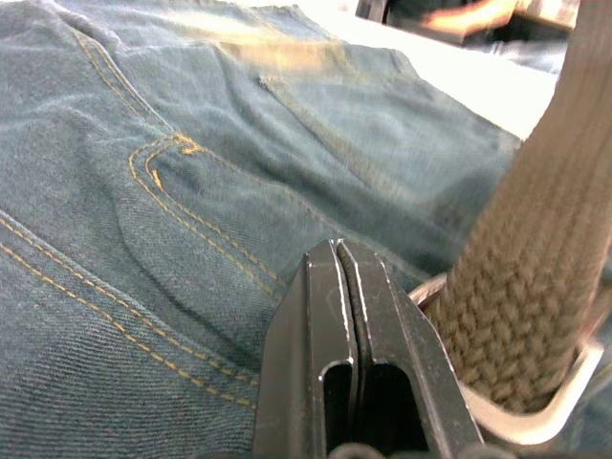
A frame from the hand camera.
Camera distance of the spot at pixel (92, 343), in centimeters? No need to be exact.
10 cm
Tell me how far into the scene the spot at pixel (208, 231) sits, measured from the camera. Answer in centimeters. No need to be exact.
13 cm
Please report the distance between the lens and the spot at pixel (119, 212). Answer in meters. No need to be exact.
0.13 m
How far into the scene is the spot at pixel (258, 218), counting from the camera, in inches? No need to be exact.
5 in
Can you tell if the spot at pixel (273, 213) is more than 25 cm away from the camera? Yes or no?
no
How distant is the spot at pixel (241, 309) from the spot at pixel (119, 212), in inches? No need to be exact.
2 in
